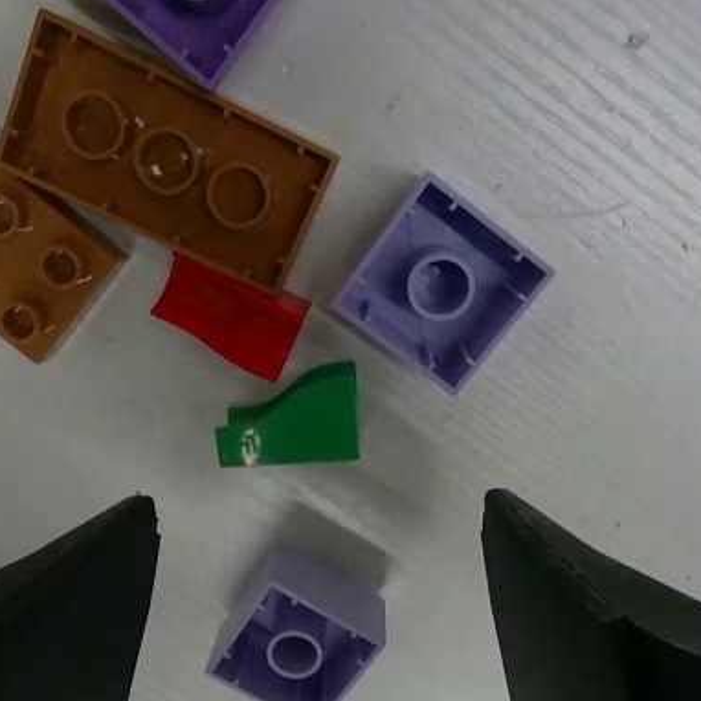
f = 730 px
If I poke the left side of the purple lego @ (445, 281), as seen in the image, does it move closer to the thin green lego @ (307, 426)? no
If you're looking at the purple lego @ (445, 281) in the image and want to look at the red lego @ (250, 325) next, which way do you shift your gaze, left or right? left
